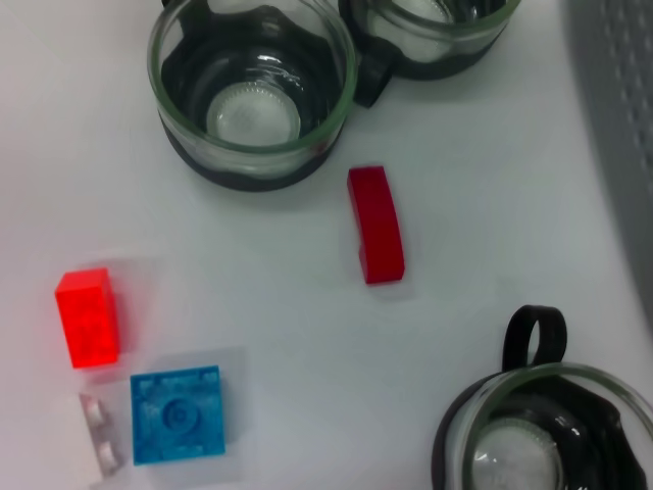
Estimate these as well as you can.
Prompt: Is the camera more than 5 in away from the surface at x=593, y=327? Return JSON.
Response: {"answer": true}

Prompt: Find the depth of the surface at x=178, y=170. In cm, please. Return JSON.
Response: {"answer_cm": 26.2}

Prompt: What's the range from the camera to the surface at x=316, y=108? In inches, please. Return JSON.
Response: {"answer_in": 10.3}

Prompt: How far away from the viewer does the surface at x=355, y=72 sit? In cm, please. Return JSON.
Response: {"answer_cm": 23.4}

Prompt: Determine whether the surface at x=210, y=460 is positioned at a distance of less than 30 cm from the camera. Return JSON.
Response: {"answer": true}

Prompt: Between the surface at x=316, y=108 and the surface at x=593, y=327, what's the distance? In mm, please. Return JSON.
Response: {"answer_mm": 150}

